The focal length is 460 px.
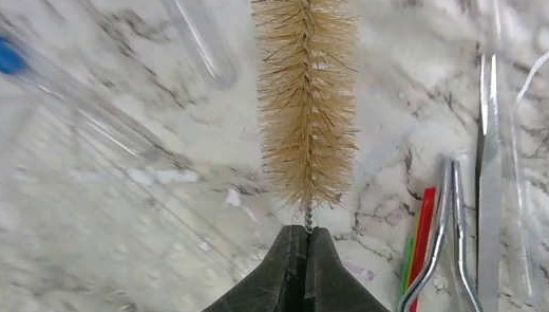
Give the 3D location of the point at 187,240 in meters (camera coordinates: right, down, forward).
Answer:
(-0.039, 0.039, 0.214)

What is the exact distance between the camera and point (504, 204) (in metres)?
0.19

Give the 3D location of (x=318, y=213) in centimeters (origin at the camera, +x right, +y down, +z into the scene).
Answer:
(2.0, 2.5, 20.1)

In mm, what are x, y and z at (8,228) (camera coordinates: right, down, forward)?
(-124, 35, 228)

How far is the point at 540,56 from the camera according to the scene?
17.3 cm

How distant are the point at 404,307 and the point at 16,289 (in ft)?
0.62

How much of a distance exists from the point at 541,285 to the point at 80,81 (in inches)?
8.70

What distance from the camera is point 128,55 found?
202mm

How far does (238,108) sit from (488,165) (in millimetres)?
108

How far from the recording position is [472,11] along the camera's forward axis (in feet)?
0.57

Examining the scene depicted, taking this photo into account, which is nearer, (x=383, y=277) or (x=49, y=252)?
(x=383, y=277)

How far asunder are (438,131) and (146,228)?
138 mm

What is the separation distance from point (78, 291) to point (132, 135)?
8.3 cm

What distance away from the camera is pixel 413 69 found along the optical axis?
7.19 inches

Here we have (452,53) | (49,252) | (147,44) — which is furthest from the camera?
(49,252)

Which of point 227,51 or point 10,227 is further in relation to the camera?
point 10,227

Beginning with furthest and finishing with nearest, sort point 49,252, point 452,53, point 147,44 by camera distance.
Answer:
1. point 49,252
2. point 147,44
3. point 452,53

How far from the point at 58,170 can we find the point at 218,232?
7.7 cm

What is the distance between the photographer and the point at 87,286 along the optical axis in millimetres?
228

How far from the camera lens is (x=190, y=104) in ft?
0.66

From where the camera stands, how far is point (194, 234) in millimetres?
213

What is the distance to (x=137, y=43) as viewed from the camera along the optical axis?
0.657 ft

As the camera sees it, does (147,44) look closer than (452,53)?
No
